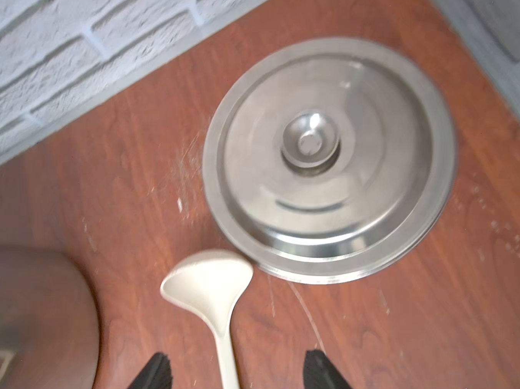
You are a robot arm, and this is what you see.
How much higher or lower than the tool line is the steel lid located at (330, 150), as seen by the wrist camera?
Up by 1.3 inches.
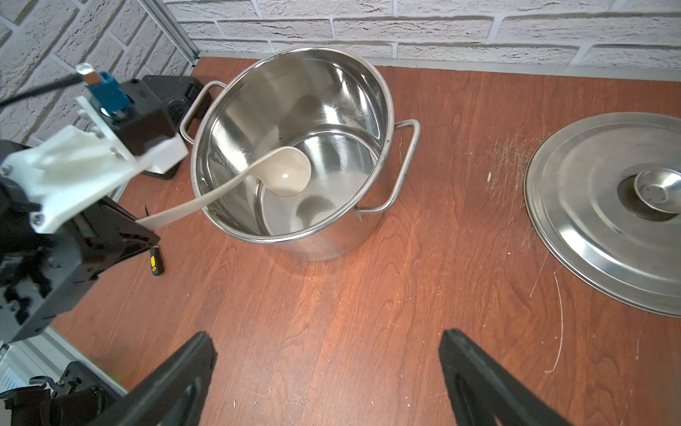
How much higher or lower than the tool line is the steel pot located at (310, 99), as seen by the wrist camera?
Up by 2.4 inches.
